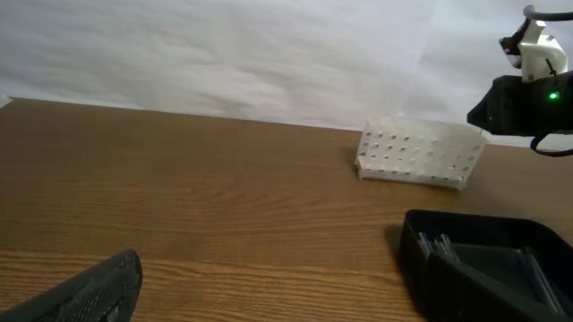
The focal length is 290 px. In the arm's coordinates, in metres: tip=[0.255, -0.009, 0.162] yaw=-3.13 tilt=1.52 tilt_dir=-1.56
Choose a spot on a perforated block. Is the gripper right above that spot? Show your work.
Perforated block: at (419, 153)
Where the gripper would land: below the image
Offset right in the image ≈ 0.223 m
Offset up in the image ≈ 0.349 m
Image right, in the arm's axes = (cos(yaw), sin(yaw)) = (cos(-3.13), sin(-3.13)) = (-1.000, -0.012)
Image up, in the arm's axes = (-sin(yaw), cos(yaw)) = (0.012, -1.000)
Move = offset right × image right + offset up × image up = 0.223 × (-1.000, -0.012) + 0.349 × (0.012, -1.000) = (-0.219, -0.352) m
New position = tip + move = (0.255, -0.009) + (-0.219, -0.352) = (0.036, -0.361) m
Distance to move = √((-0.219)² + (-0.352)²) = 0.415 m
Lined up (within 0.02 m)? 0.415 ≥ 0.02, so no
